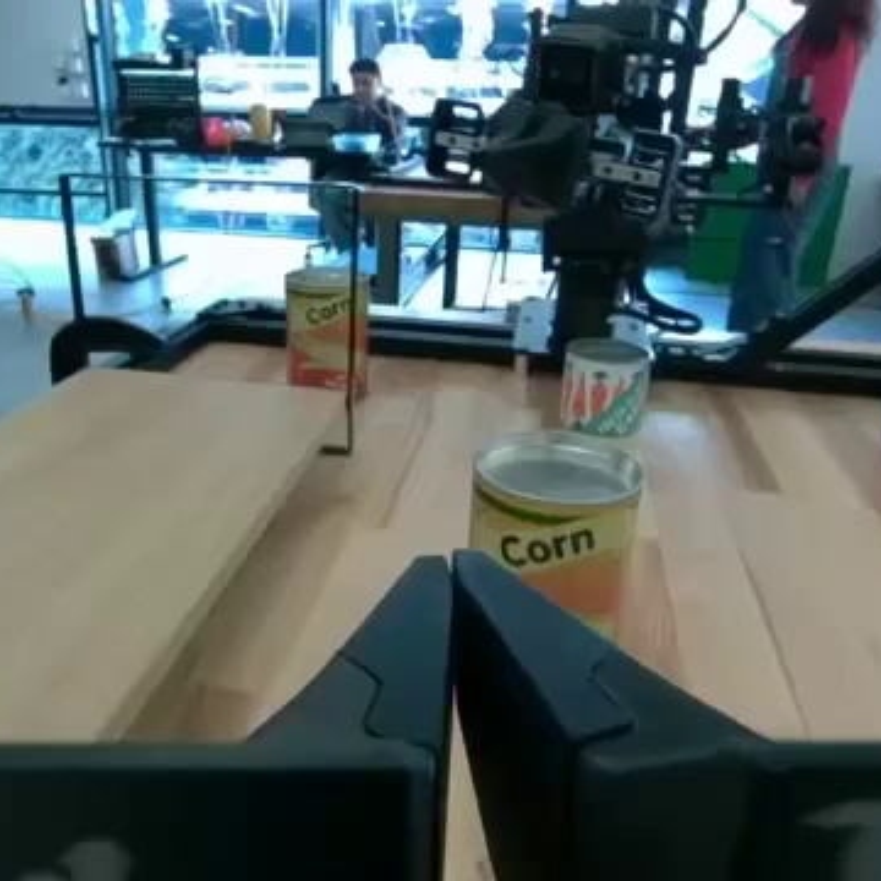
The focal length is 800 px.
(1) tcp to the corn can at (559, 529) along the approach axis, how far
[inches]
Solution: 6.1in
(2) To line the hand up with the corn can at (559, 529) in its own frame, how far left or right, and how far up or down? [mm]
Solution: 55mm to the right, then 66mm down
